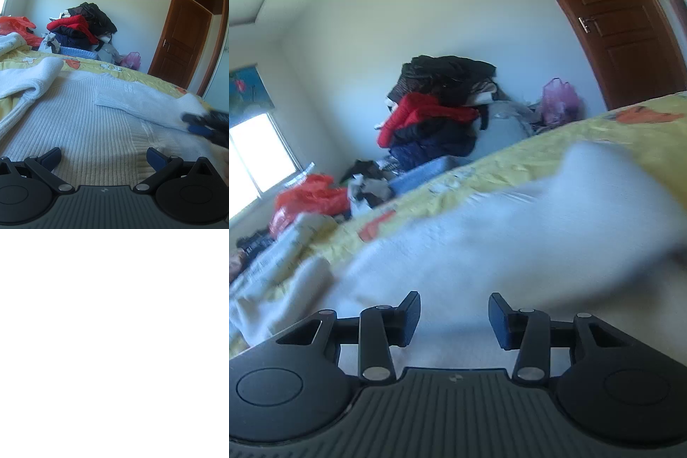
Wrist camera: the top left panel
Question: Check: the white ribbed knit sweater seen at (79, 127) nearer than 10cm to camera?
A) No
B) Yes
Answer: A

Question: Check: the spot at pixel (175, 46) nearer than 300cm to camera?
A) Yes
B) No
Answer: A

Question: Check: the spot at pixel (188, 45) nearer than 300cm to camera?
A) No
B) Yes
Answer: B

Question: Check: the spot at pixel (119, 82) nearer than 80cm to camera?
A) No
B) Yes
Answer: B

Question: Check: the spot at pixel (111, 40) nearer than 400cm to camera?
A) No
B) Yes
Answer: B

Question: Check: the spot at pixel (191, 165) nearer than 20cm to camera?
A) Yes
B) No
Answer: A

